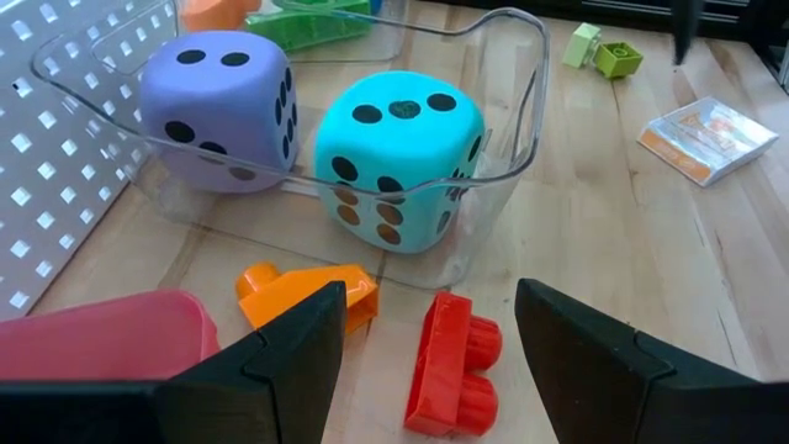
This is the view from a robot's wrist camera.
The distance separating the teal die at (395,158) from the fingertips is 0.105 metres.
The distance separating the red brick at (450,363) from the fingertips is 0.091 metres.
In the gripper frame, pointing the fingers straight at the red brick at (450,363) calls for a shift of 0.014 metres to the right and 0.069 metres down.
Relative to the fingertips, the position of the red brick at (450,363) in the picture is lower.
